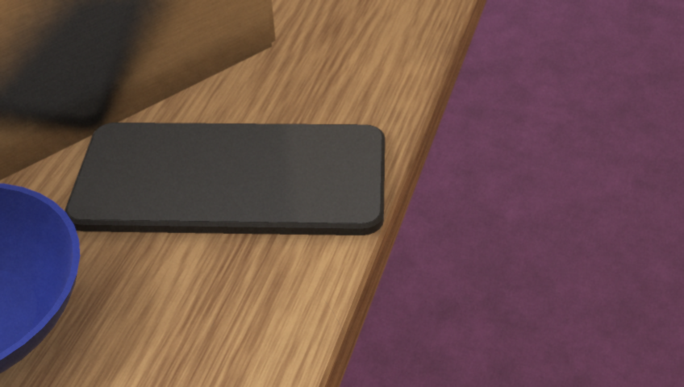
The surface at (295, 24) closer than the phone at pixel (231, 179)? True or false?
False
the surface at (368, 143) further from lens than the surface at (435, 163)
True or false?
False
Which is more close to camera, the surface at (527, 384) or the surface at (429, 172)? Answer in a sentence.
Of the two, the surface at (527, 384) and the surface at (429, 172), the one nearest the camera is the surface at (527, 384).
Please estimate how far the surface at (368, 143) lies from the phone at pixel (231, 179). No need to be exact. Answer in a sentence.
The Euclidean distance from the surface at (368, 143) to the phone at pixel (231, 179) measures 0.07 m.
